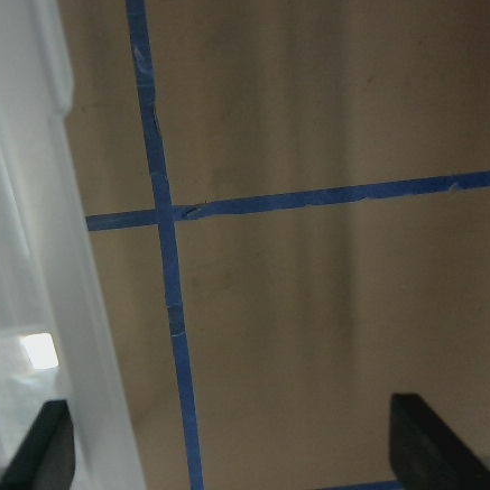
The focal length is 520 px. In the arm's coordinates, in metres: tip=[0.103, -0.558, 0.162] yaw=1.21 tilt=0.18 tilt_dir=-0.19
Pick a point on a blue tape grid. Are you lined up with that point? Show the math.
Blue tape grid: pixel (166, 214)
Where the gripper would land: (200, 236)
Gap right in the picture ≈ -0.021 m
Gap up in the picture ≈ 0.015 m
Picture right, in the arm's axes = (cos(yaw), sin(yaw)) = (cos(1.21), sin(1.21)) = (0.353, 0.936)
Picture up, in the arm's axes = (-sin(yaw), cos(yaw)) = (-0.936, 0.353)
Move = gap right · picture right + gap up · picture up = -0.021 · (0.353, 0.936) + 0.015 · (-0.936, 0.353) = (-0.021, -0.014) m
Goal = tip + move = (0.103, -0.558) + (-0.021, -0.014) = (0.082, -0.572) m
Length of the move = √((-0.021)² + (-0.014)²) = 0.025 m
Lined up (within 0.02 m)? 0.025 ≥ 0.02, so no
